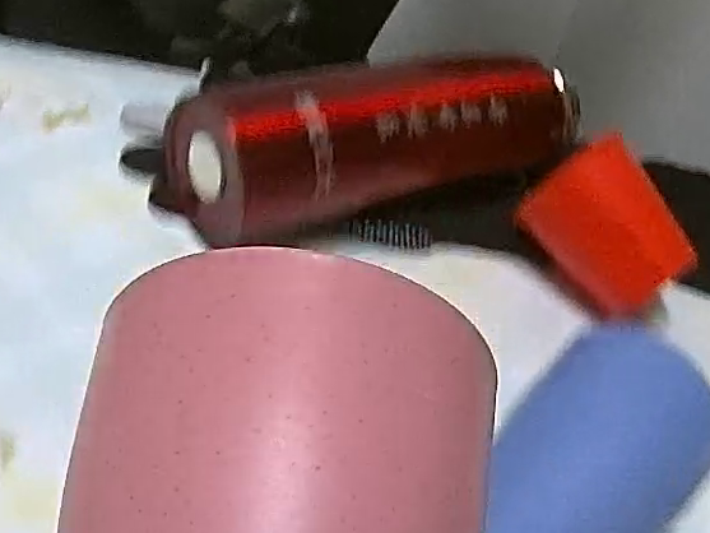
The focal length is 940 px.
(1) The red metallic cylinder @ (287, 154) width in cm?
Solution: 5.6 cm.
(2) The red metallic cylinder @ (287, 154) is how far from the camera in cm?
Solution: 34.1 cm.
